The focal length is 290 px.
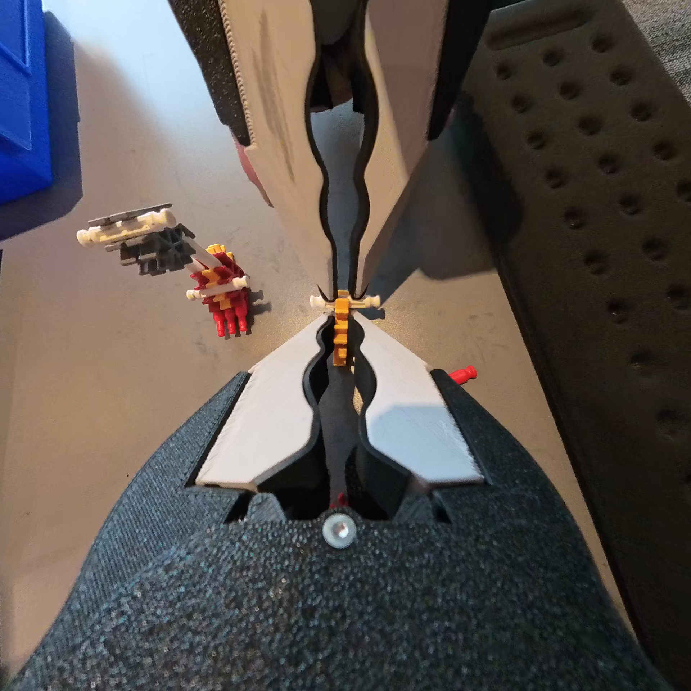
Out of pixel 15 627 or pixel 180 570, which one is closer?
pixel 180 570

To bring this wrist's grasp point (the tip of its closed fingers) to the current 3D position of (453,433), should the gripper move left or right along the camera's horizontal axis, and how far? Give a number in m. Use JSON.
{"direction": "right", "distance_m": 0.027}

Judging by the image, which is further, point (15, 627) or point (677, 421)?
point (15, 627)

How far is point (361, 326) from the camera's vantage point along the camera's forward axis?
0.391 feet

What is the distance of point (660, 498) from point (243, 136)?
0.187m

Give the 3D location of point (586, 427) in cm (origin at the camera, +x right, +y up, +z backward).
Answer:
(9.6, -3.3, -11.6)

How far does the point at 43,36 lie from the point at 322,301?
0.318 m

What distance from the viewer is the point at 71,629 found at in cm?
4.4

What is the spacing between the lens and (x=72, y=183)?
0.200m

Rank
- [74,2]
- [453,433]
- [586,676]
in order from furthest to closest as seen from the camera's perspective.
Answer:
[74,2] → [453,433] → [586,676]

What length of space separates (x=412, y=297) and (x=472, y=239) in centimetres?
4.4

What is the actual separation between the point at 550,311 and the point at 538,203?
5.0 cm

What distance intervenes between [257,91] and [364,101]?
1.45 inches

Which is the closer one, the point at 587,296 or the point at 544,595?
the point at 544,595

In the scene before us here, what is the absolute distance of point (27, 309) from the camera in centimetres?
18.5

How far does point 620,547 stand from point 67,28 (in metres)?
0.481

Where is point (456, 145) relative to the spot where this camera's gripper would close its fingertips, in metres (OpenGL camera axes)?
(0.061, 0.095, -0.008)

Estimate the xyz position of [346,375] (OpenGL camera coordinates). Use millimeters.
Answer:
(0, -15, -148)

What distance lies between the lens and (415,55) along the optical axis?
3.41 inches

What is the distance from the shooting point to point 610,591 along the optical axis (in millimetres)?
116

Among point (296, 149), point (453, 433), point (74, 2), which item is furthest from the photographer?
point (74, 2)

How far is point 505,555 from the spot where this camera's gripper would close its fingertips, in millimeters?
118

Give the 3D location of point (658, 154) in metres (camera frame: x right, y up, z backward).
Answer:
(0.139, 0.085, -0.128)

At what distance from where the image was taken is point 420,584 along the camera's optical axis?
0.045 m

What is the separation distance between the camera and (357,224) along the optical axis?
0.119 meters

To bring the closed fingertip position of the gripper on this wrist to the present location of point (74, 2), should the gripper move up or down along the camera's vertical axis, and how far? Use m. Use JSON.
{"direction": "up", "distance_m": 0.265}

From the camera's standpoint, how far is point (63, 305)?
0.182 m
